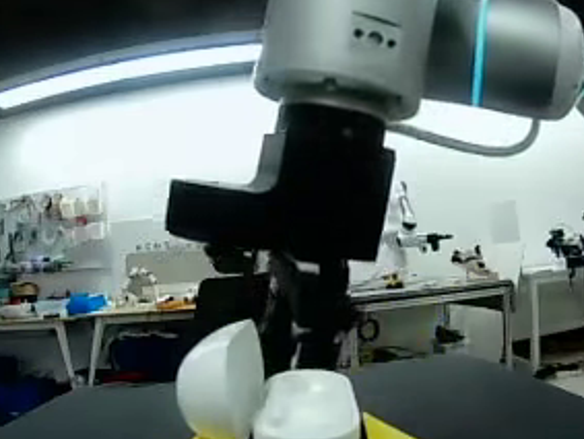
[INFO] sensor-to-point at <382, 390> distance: 1.7 ft
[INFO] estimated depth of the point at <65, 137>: 10.9 ft
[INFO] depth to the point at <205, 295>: 6.6 ft
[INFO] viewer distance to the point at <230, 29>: 9.5 ft
